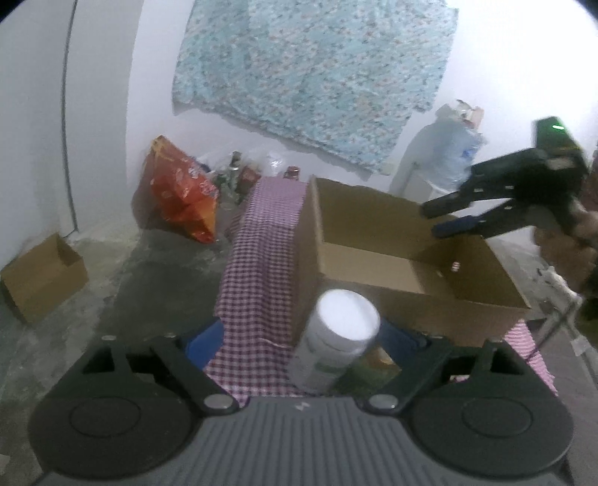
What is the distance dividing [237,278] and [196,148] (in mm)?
1337

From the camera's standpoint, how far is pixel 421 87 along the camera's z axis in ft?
4.207

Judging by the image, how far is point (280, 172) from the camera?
1.540 meters

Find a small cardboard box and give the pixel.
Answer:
(41, 277)

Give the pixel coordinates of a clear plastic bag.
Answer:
(273, 164)

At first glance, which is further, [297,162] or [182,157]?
[297,162]

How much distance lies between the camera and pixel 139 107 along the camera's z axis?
0.857m

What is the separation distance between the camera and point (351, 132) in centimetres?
144.9

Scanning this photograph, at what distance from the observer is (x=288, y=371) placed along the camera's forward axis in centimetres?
27.1

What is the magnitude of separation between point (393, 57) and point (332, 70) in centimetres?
35.6

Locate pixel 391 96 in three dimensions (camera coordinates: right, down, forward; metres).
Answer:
(0.508, -0.838, 1.322)

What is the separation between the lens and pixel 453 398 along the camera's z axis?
0.173ft

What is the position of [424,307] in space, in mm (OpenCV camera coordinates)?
(132, 65, 270)

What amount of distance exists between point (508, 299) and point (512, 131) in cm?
185.9

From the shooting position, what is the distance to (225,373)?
256mm

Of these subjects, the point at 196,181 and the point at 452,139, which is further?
the point at 452,139

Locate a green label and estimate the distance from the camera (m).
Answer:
(326, 366), 0.230 m

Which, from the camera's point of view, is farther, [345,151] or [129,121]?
[345,151]

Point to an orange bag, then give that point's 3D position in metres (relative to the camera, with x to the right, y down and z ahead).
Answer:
(183,194), at (-0.430, -0.190, 0.943)

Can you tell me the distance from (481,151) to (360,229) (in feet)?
5.509

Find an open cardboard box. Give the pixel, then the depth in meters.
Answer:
[359,224], 0.461 meters

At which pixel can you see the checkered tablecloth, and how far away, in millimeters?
[258, 262], 399 millimeters

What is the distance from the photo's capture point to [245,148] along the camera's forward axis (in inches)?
58.04
